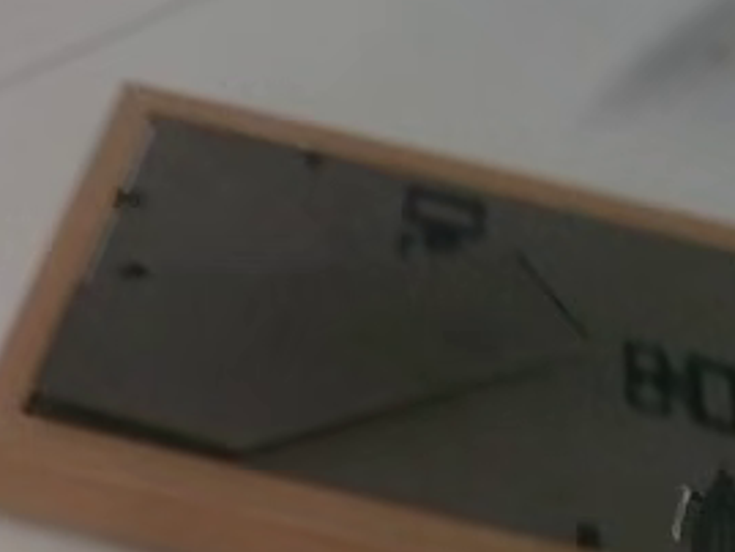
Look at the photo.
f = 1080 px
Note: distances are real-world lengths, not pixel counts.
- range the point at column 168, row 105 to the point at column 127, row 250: 4.9 cm
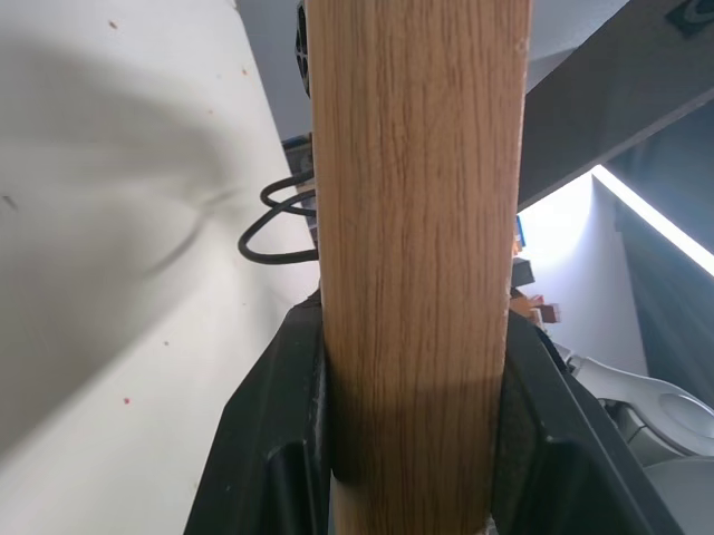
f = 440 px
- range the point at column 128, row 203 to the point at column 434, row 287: 22.0 cm
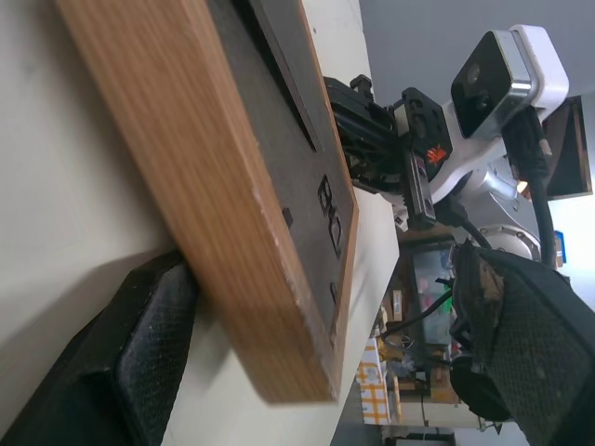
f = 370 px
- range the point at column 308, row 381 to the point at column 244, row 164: 5.5 cm
